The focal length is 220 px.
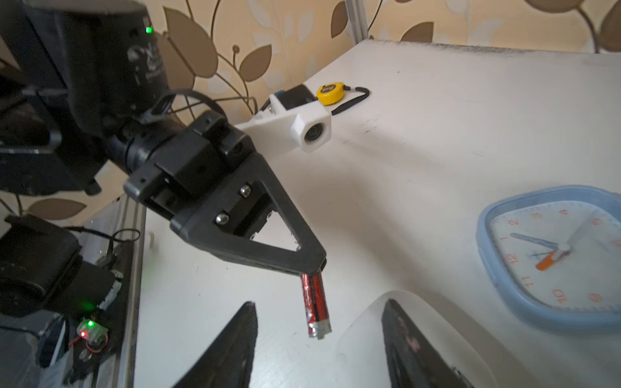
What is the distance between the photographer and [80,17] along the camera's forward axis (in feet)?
0.399

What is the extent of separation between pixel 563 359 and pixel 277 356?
0.215 metres

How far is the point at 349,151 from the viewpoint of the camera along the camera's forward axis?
34.9cm

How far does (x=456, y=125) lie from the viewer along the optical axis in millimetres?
304

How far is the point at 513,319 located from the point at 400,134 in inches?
9.49

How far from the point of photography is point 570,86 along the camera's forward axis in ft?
0.913

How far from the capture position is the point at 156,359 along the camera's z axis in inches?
9.92

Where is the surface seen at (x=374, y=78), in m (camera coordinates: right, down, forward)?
(0.127, -0.226, 0.471)

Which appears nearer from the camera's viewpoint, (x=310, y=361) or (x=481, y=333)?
(x=481, y=333)

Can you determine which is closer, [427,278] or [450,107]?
[427,278]

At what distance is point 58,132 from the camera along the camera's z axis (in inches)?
6.05

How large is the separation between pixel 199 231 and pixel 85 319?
32.5 centimetres

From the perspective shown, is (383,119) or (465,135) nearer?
(465,135)

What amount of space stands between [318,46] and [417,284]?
0.654m

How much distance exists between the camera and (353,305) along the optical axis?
0.685ft

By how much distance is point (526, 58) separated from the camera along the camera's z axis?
13.40 inches

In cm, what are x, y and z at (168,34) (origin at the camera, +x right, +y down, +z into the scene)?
(-32.1, -31.4, 47.0)

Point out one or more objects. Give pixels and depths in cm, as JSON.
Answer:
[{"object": "red-and-black battery", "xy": [315, 304], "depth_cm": 12.9}]
